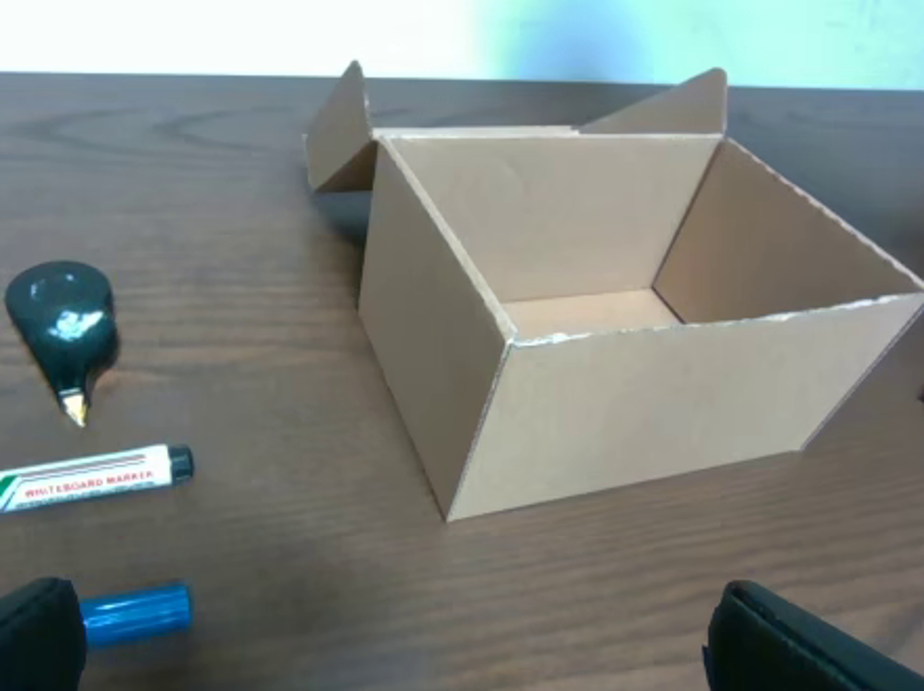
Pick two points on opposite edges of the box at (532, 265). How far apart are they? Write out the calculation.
True size: about 21.6 cm
Endpoints: (360, 301), (822, 206)
Size in pixels = sqrt((822 - 360)^2 + (301 - 206)^2) = 472 px
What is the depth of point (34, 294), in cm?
30.7
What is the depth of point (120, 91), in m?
0.51
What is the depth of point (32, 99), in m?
0.48
